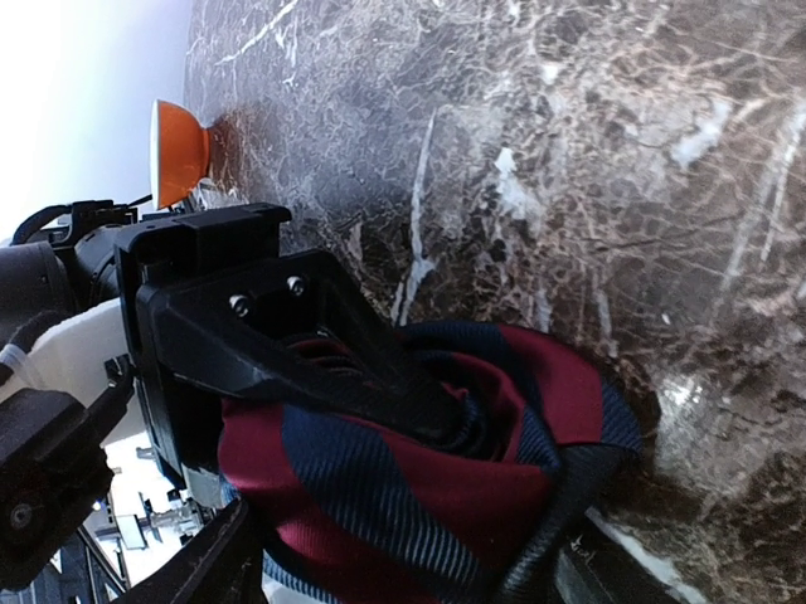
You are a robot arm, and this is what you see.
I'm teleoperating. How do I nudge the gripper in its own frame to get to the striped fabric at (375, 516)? 3 millimeters left, 17 millimeters up and 11 millimeters back in the hand's frame.
